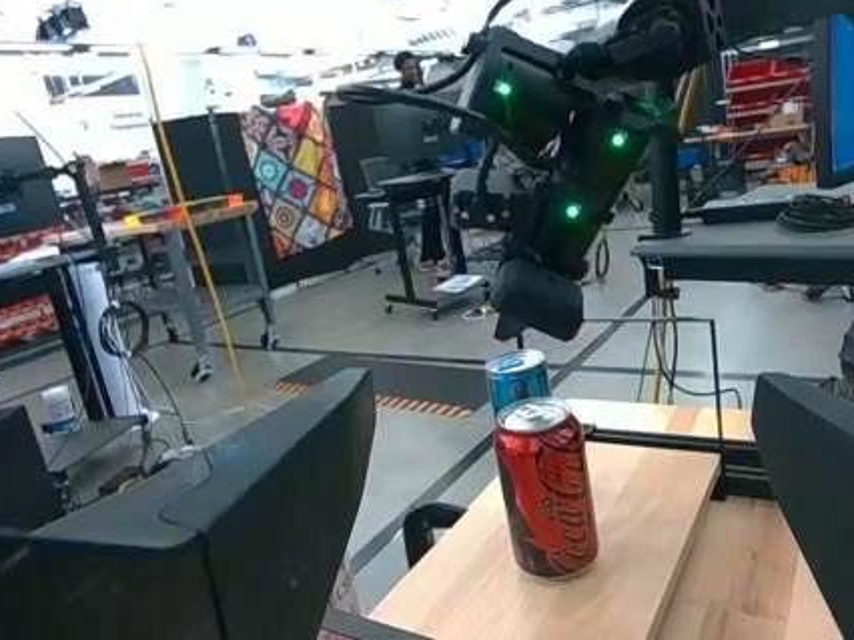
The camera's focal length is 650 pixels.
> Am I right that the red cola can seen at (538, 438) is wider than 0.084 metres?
no
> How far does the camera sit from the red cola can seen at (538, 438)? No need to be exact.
45 centimetres
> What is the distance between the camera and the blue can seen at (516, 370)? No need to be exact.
54 centimetres
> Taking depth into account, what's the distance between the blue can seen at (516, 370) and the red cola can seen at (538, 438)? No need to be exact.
10 centimetres
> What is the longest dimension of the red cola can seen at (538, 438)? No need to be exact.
13 centimetres
